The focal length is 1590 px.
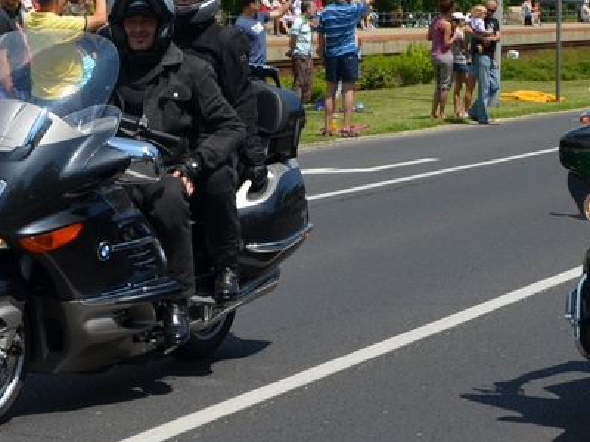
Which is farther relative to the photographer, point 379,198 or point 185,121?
point 379,198

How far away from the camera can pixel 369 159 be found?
18.1 m

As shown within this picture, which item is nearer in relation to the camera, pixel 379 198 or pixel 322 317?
pixel 322 317

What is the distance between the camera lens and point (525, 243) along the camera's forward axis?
11661 mm

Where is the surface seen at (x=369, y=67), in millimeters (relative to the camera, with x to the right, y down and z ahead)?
(1475, -3072, 31701)

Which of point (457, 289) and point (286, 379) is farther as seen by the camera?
point (457, 289)

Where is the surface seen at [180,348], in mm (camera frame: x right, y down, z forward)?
(-535, 602, 7707)

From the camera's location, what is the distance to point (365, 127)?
21.5 metres

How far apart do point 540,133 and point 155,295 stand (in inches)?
622

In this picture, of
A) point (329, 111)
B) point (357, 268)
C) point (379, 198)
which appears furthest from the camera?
point (329, 111)

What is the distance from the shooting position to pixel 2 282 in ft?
21.1

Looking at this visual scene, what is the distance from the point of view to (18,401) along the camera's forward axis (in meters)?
6.75

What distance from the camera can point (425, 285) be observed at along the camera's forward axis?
9886 mm

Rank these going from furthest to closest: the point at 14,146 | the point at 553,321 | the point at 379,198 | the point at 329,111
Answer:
the point at 329,111 > the point at 379,198 > the point at 553,321 > the point at 14,146

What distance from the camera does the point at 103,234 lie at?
6.63 m

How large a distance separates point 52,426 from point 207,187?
4.02 feet

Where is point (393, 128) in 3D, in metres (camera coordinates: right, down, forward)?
(1.35, -1.27, 21.99)

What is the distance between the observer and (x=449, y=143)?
66.7 feet

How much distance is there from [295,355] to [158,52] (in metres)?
1.72

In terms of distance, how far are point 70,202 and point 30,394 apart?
1.21m

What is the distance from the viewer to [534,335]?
328 inches

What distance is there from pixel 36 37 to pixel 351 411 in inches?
80.5

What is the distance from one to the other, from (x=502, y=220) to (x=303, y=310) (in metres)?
4.21
